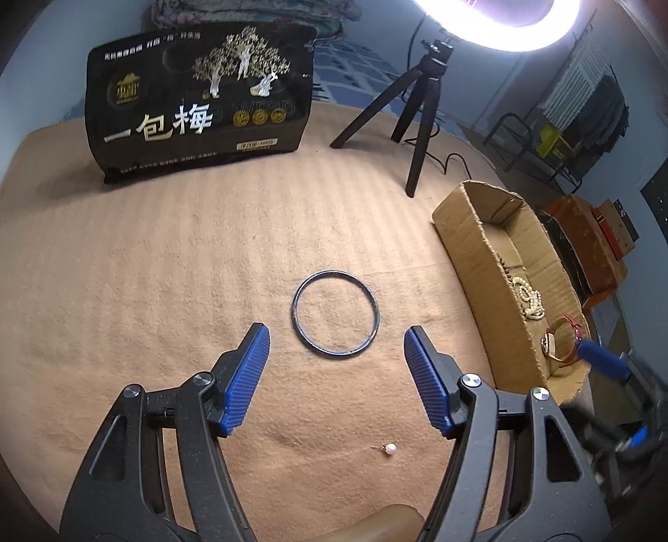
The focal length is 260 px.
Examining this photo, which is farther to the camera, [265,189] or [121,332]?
[265,189]

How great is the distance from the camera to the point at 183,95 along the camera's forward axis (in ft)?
0.559

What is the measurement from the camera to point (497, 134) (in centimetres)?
176.6

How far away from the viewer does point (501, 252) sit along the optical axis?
30.3 centimetres

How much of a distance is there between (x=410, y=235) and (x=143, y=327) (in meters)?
0.264

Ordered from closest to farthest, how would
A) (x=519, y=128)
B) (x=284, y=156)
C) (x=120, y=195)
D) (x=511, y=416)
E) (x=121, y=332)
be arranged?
(x=511, y=416) < (x=121, y=332) < (x=120, y=195) < (x=284, y=156) < (x=519, y=128)

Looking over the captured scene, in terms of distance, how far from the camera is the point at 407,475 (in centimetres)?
13.9

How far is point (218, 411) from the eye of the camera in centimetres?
6.4

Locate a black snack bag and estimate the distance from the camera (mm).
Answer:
(201, 104), 186 mm

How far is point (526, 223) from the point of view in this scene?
0.303 meters

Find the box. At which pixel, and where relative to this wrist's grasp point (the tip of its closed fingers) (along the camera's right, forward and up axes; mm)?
(480, 267), offset (139, 86, 30)

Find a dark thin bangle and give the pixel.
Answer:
[336, 314]

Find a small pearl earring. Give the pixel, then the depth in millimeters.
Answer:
(389, 448), 149 millimeters

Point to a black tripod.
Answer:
(418, 104)

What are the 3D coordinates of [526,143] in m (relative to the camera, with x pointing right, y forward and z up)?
(1.300, 1.245, 0.810)

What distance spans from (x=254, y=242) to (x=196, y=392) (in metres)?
0.156

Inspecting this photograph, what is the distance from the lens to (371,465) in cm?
14.0

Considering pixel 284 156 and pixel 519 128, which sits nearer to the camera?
pixel 284 156

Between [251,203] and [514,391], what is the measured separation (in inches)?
12.07

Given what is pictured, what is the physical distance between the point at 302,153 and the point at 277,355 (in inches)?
9.24

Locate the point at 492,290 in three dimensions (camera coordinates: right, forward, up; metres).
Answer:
(0.145, 0.204, -0.025)

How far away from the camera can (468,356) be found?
0.687 feet
